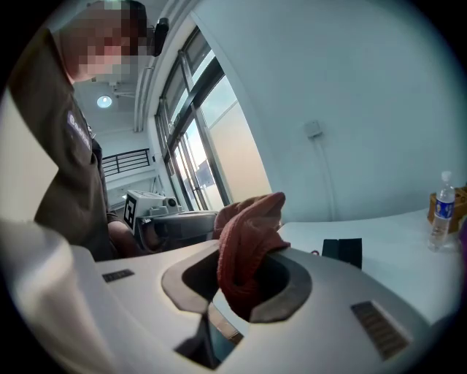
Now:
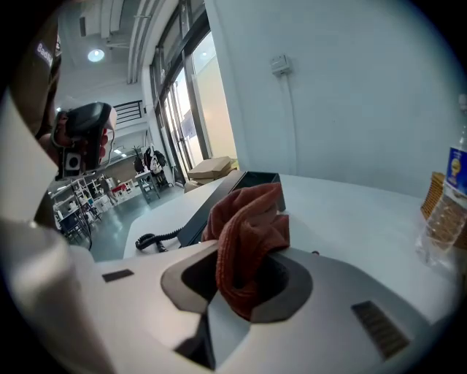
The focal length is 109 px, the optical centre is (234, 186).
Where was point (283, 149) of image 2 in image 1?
[323, 198]
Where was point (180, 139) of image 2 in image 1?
[196, 188]
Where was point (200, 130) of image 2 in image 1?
[219, 179]
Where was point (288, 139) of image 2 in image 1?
[326, 190]
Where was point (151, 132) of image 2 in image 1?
[161, 180]
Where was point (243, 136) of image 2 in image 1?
[283, 190]
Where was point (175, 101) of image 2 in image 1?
[187, 152]
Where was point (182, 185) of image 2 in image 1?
hidden
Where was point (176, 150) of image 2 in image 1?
[190, 197]
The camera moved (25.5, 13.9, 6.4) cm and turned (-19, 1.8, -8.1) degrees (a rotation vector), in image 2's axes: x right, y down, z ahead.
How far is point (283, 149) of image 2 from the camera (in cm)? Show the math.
In image 1: (323, 198)
Lens distortion: too large to triangulate
Estimated depth ~ 48.4 cm
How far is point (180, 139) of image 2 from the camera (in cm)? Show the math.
In image 1: (196, 188)
Lens distortion: too large to triangulate
Estimated depth ~ 186.1 cm
